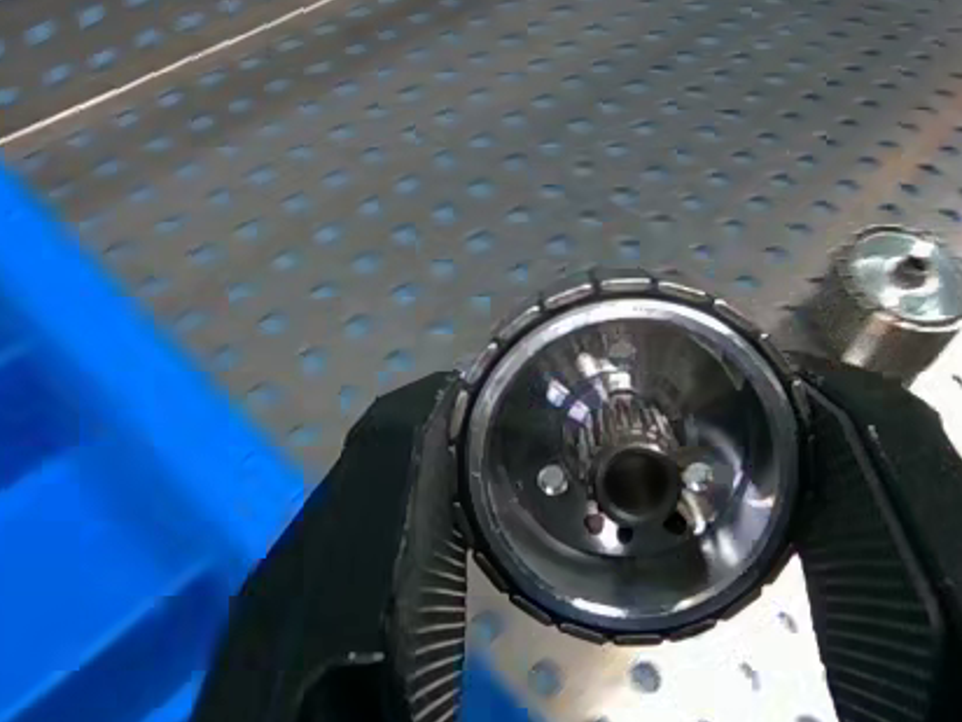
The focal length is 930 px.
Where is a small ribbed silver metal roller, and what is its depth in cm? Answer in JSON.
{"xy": [893, 300], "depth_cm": 25.7}
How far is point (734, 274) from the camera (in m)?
0.285
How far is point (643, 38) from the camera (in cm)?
35.8
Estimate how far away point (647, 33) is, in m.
0.359
